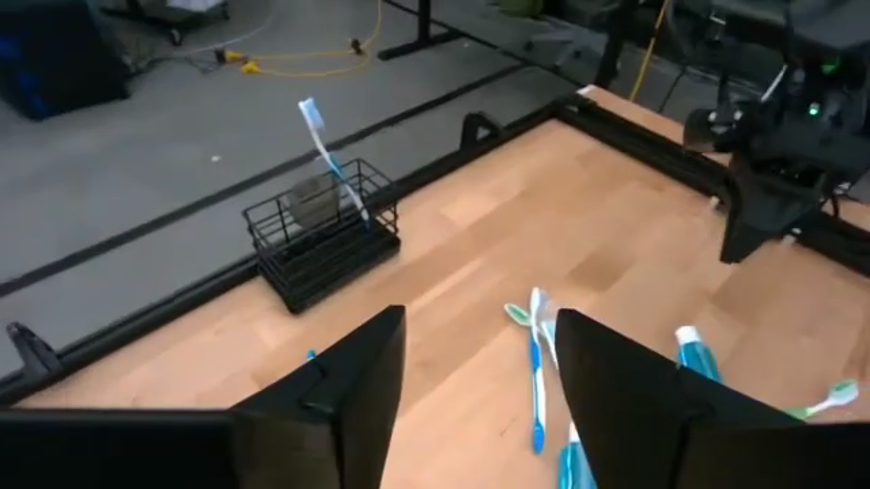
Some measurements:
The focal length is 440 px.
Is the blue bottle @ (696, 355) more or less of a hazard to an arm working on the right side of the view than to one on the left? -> more
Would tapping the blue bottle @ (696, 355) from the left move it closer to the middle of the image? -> no
